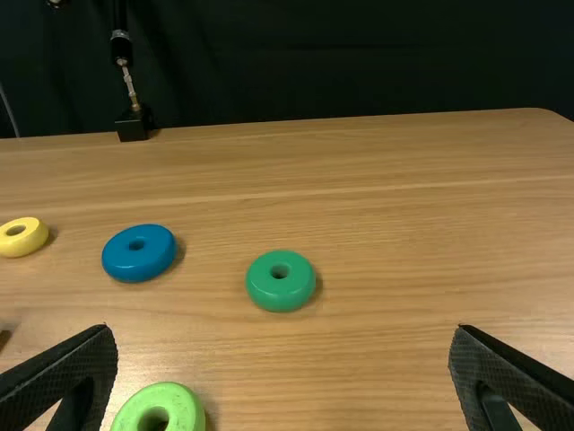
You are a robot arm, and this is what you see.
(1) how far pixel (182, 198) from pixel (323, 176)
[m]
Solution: approx. 0.177 meters
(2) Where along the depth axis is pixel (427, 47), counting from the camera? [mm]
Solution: approx. 627 millimeters
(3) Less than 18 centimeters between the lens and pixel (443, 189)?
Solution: no
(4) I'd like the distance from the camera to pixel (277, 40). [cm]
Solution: approx. 63.4 centimeters
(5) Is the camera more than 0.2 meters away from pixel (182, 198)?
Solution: yes
